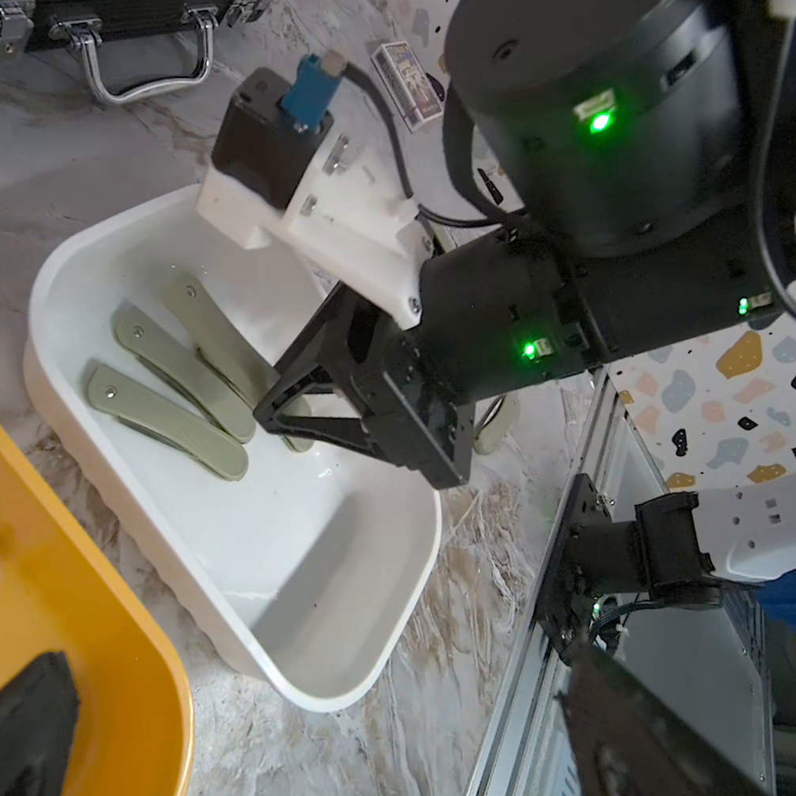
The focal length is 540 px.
Rotating the image by a half turn, which half holds the briefcase handle, left or right?
right

With the camera held level facing north, which way from centre lies the briefcase handle, east or west?
west

